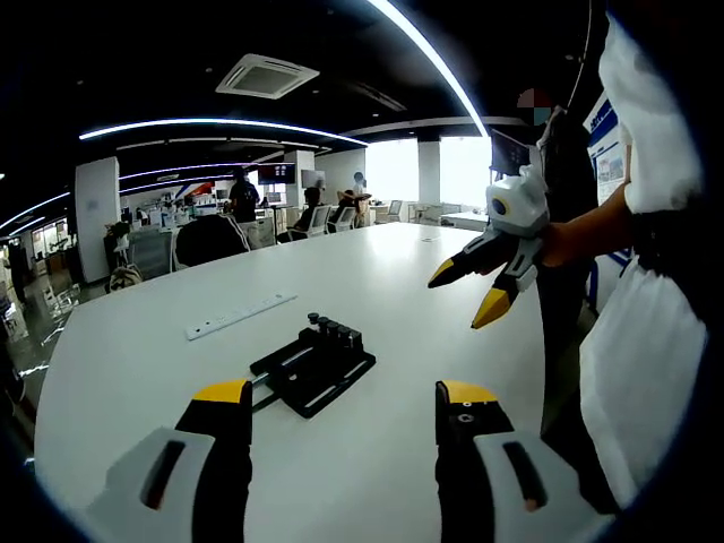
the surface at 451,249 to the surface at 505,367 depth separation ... 77.9 cm
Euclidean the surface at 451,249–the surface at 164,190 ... 733.4 cm
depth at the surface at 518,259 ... 22.7 cm
